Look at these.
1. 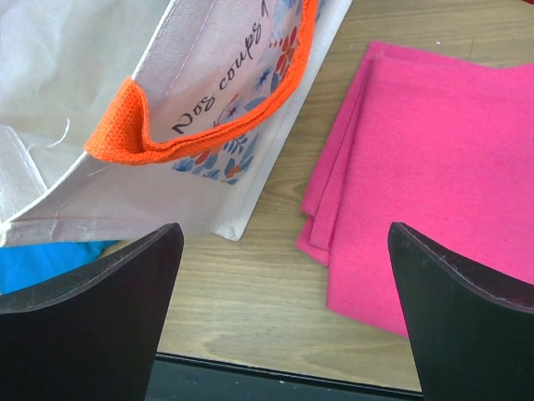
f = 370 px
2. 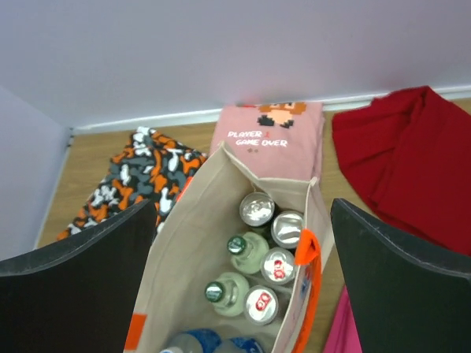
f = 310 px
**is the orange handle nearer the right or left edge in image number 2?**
right

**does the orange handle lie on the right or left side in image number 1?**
left

